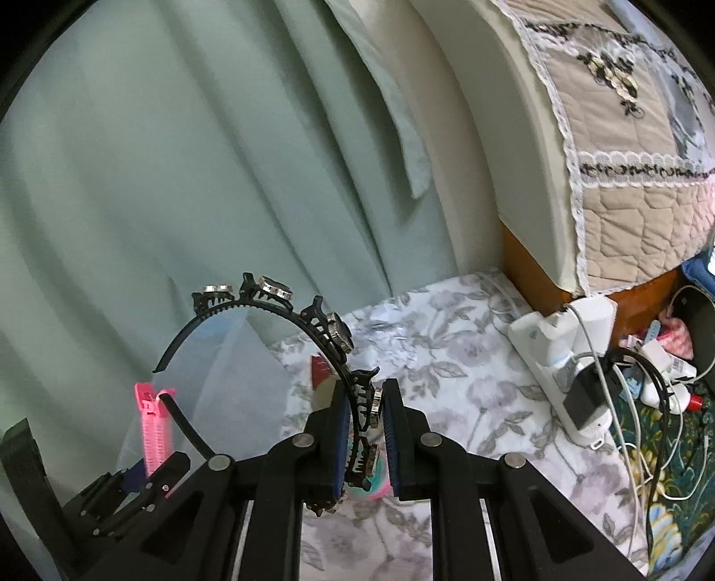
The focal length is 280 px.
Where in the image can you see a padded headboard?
(625, 178)

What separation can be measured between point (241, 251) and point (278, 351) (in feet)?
0.73

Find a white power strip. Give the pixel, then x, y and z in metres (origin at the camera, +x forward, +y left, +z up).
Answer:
[549, 381], at (0.234, -0.200, -0.072)

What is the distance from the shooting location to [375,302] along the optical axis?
0.48 m

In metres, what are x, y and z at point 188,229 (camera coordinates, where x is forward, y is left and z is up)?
(0.346, 0.264, 0.129)

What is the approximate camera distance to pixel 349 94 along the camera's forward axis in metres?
0.24

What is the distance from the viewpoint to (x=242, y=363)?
1.137 feet

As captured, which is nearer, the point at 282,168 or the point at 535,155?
the point at 535,155

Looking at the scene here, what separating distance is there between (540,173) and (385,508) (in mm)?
369

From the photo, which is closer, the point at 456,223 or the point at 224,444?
the point at 224,444

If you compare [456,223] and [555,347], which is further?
[456,223]

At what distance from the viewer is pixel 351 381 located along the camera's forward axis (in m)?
0.11

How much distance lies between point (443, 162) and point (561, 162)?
19.1cm

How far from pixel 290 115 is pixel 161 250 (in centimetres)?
31.0

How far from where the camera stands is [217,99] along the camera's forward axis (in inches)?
8.74

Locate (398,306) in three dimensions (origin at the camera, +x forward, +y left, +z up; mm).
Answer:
(471, -64, 13)

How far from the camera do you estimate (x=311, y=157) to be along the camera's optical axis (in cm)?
29.3

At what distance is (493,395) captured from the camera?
0.28m

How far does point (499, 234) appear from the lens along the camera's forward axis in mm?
400

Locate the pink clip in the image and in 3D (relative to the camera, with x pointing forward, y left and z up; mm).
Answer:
(156, 429), at (160, 164, -92)
